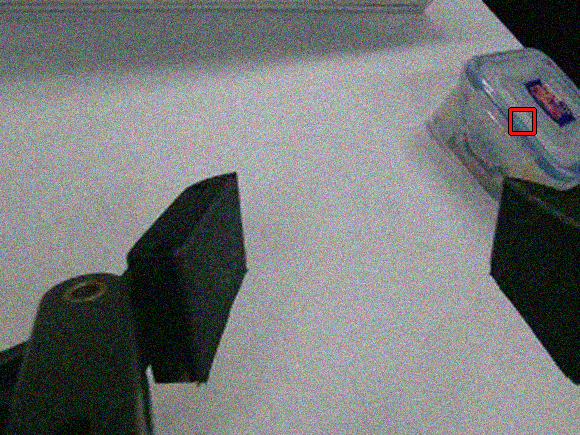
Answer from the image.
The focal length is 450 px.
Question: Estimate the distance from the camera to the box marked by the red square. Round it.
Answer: 10 inches

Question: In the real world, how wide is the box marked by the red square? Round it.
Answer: 4 inches

